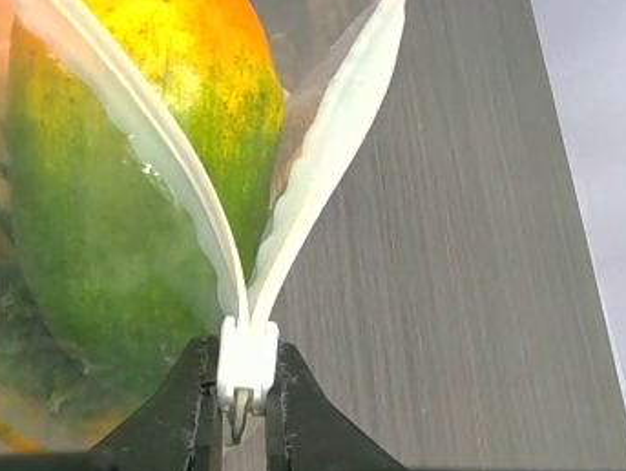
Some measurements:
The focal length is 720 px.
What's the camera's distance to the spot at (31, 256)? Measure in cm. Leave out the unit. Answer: 16.4
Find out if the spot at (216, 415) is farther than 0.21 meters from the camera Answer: no
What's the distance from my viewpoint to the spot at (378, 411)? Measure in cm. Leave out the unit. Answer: 46.8
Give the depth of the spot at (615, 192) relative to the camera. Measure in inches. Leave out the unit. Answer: 28.0
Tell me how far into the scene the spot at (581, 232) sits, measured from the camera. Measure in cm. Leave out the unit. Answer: 71.8
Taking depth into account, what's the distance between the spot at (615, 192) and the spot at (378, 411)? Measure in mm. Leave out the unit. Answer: 381
